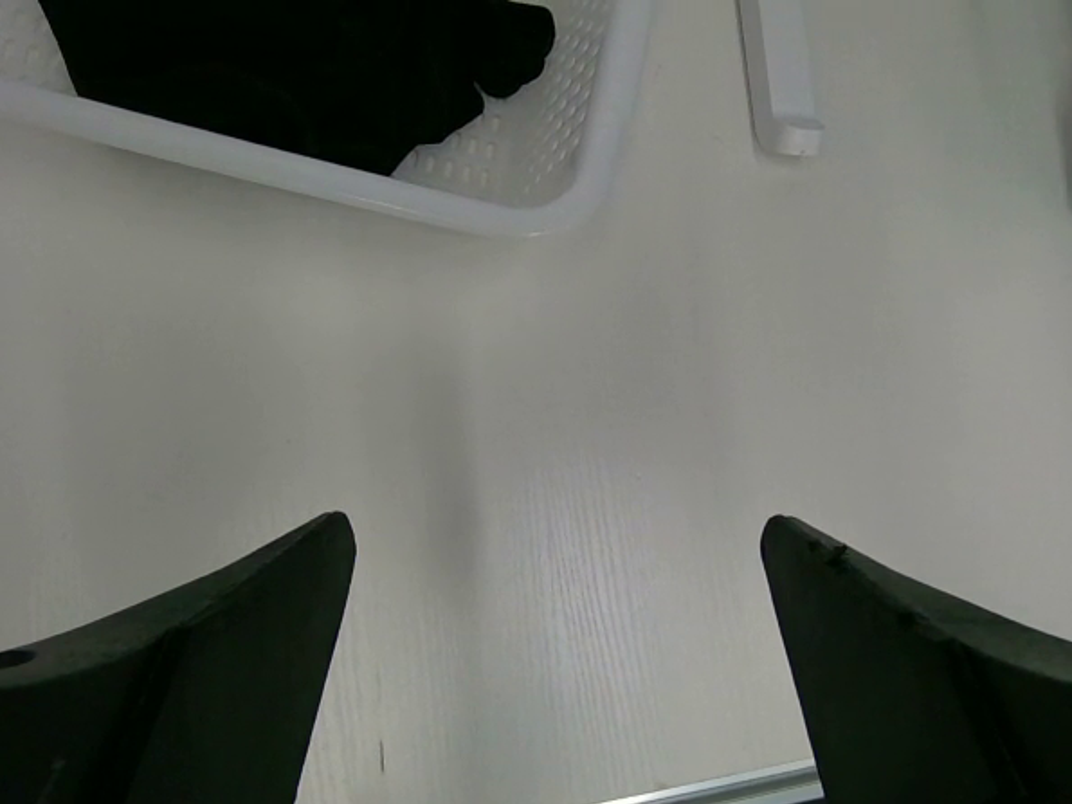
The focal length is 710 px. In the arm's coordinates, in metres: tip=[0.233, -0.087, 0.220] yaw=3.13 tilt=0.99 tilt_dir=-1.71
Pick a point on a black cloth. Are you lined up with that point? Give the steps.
Black cloth: at (350, 82)
Where the gripper would land if it went straight down: (483, 522)
Error right in the picture: about -0.068 m
Error up in the picture: about 0.191 m
Picture right, in the arm's axes = (cos(yaw), sin(yaw)) = (cos(3.13), sin(3.13)) = (-1.000, 0.012)
Picture up, in the arm's axes = (-sin(yaw), cos(yaw)) = (-0.012, -1.000)
Move = error right * picture right + error up * picture up = -0.068 * (-1.000, 0.012) + 0.191 * (-0.012, -1.000) = (0.066, -0.192) m
New position = tip + move = (0.233, -0.087) + (0.066, -0.192) = (0.299, -0.279) m
Distance to move = sqrt(0.066^2 + (-0.192)^2) = 0.203 m
Lined up (within 0.02 m)? 0.203 >= 0.02, so no
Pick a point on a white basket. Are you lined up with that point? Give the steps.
White basket: at (526, 170)
Where the gripper would land if it went straight down: (483, 522)
Error right in the picture: about 0.015 m
Error up in the picture: about 0.177 m
Picture right, in the arm's axes = (cos(yaw), sin(yaw)) = (cos(3.13), sin(3.13)) = (-1.000, 0.012)
Picture up, in the arm's axes = (-sin(yaw), cos(yaw)) = (-0.012, -1.000)
Move = error right * picture right + error up * picture up = 0.015 * (-1.000, 0.012) + 0.177 * (-0.012, -1.000) = (-0.017, -0.177) m
New position = tip + move = (0.233, -0.087) + (-0.017, -0.177) = (0.216, -0.264) m
Distance to move = sqrt((-0.017)^2 + (-0.177)^2) = 0.178 m
Lined up (within 0.02 m)? 0.178 >= 0.02, so no
